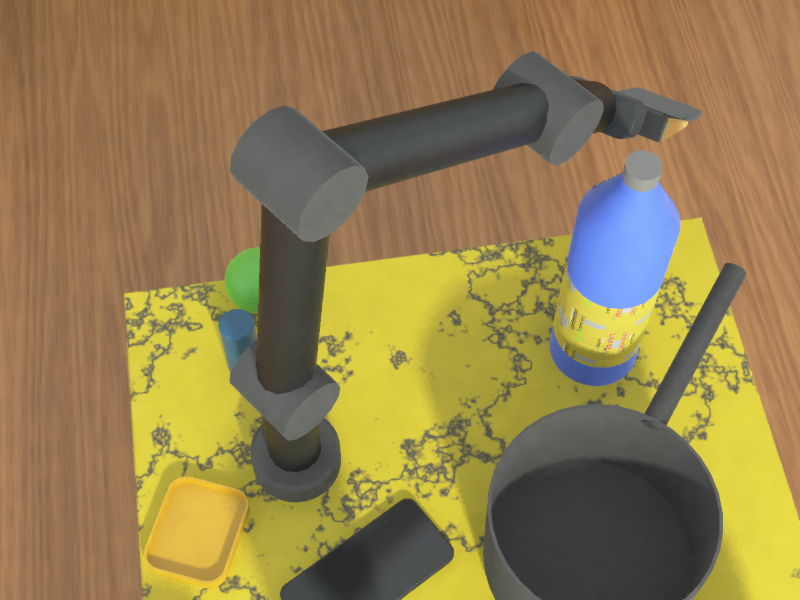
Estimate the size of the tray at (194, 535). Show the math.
Actual span ≈ 9.8 cm
Edges: (179, 580), (213, 483)
Apparent span = √((213 − 179)² + (580 − 483)²) = 103 px
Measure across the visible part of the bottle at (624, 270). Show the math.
Actual span ≈ 8.5 cm
Edges: (569, 252), (661, 283)
Apparent span = √((661 − 569)² + (283 − 252)²) = 97 px
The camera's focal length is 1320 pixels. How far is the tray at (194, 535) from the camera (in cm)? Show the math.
Depth = focal length × actual span ÷ apparent span = 1320 × 9.8 ÷ 103 = 125.6 cm
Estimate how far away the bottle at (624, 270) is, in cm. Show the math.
Depth = focal length × actual span ÷ apparent span = 1320 × 8.5 ÷ 97 = 115.7 cm
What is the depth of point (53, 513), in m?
1.996
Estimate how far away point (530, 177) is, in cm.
231.0
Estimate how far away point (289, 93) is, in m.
2.401
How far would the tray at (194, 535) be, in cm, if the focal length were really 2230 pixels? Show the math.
Depth = focal length × actual span ÷ apparent span = 2230 × 9.8 ÷ 103 = 212.2 cm
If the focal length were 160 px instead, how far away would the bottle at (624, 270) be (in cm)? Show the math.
Depth = focal length × actual span ÷ apparent span = 160 × 8.5 ÷ 97 = 14.0 cm
